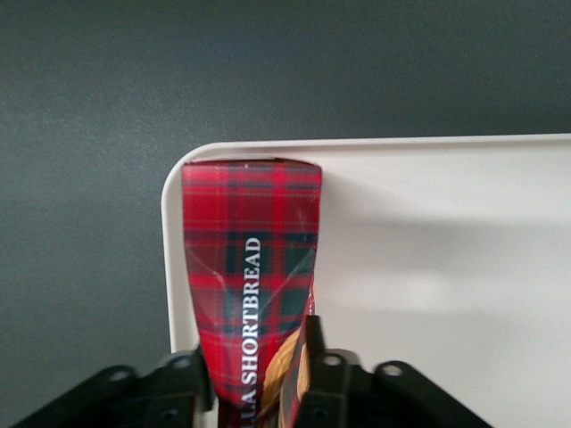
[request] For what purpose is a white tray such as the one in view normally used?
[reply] Holding or carrying items
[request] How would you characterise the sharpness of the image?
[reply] Slightly soft and grainy
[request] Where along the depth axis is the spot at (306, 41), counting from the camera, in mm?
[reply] 195 millimetres
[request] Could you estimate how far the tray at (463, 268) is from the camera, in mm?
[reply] 207 millimetres
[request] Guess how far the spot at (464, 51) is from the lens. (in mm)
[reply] 196 millimetres
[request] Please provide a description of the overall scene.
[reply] A red tartan package with the word "SHORTBREAD" printed on it is positioned between two black gripper fingers. It is at the left side of a white tray with rounded corners, which rests on a plain dark grey surface. The remainder of the visible tray appears empty.
